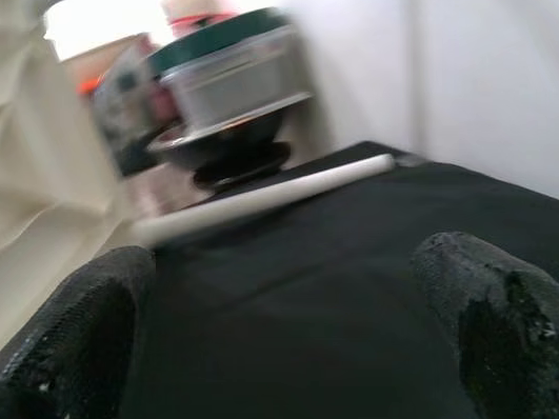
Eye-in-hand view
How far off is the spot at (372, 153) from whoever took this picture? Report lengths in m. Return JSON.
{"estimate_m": 0.771}
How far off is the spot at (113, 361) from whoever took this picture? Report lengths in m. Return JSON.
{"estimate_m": 0.075}
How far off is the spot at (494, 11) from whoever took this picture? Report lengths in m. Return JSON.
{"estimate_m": 0.433}
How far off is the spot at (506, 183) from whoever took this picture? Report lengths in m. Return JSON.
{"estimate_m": 0.503}
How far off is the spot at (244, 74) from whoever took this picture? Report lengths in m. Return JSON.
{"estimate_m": 0.941}
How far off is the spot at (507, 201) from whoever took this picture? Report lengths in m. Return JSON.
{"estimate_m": 0.470}
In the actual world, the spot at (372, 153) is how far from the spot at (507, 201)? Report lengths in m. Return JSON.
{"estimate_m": 0.325}
